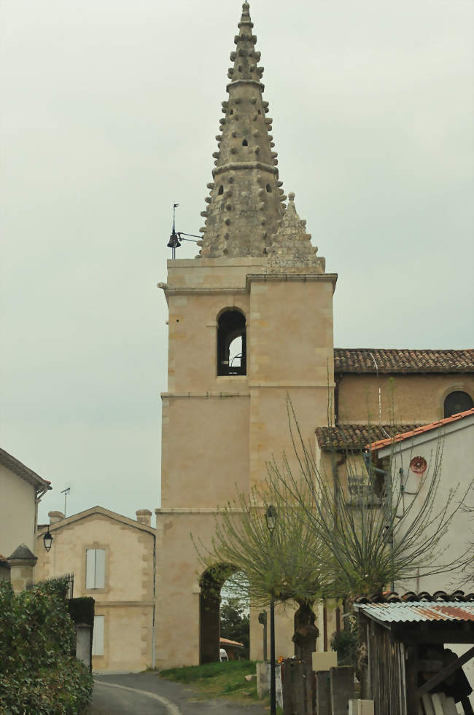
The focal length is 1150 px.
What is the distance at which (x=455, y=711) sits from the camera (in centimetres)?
1338

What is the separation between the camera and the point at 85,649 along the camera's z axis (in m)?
23.7

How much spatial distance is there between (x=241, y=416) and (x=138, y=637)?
17738 mm

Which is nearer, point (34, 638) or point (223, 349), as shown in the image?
point (34, 638)

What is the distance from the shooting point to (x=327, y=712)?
17.5 metres

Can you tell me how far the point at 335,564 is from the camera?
19.7m

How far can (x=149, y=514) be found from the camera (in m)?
58.8

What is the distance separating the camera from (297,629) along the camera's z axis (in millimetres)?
22438

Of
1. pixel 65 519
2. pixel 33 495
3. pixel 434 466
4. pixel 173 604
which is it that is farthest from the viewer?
pixel 65 519

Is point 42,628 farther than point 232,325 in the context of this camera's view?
No

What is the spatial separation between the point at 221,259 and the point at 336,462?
8653 mm

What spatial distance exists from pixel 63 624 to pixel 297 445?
45.1 feet

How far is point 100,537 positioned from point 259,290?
2003cm

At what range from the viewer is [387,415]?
112 ft

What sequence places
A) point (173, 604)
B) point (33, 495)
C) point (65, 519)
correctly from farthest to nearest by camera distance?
point (65, 519) > point (33, 495) > point (173, 604)

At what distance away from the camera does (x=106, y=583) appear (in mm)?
49406

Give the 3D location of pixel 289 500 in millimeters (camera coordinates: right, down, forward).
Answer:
(1425, 3852, 31031)

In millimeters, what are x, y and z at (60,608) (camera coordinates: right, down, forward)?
(-3135, 4466, 20500)

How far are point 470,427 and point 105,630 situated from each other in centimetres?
2866

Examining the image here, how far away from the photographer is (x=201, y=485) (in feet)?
111

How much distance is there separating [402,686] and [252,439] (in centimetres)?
2010

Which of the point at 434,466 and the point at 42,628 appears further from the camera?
the point at 434,466

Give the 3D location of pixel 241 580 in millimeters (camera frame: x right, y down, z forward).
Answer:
(83, 4593, 23703)
